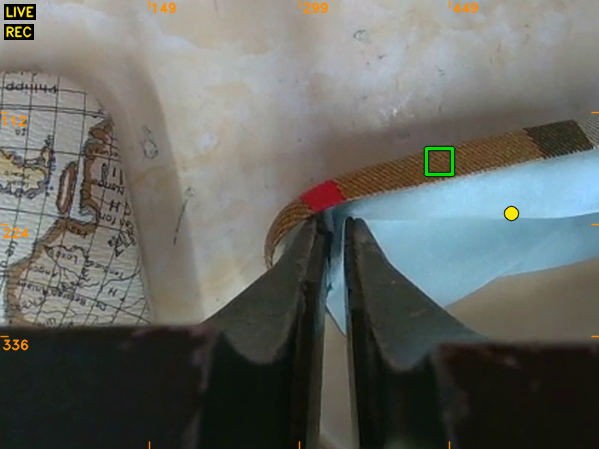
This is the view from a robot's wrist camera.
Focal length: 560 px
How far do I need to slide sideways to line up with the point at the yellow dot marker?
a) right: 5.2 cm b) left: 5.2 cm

a) right: 5.2 cm

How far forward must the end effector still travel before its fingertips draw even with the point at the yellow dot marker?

1.4 cm.

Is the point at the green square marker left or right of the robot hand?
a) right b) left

a) right

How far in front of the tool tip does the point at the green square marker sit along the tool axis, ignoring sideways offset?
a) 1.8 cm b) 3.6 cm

a) 1.8 cm

